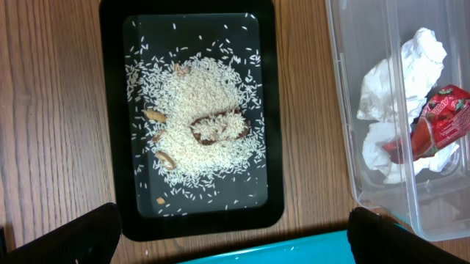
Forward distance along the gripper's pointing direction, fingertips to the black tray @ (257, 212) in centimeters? about 16.5 centimeters
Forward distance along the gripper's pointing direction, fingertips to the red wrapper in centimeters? about 20.4 centimeters
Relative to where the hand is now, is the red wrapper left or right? right
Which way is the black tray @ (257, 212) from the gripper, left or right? right
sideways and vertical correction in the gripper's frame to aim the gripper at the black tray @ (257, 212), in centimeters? right: 2.8 centimeters and down: 15.9 centimeters
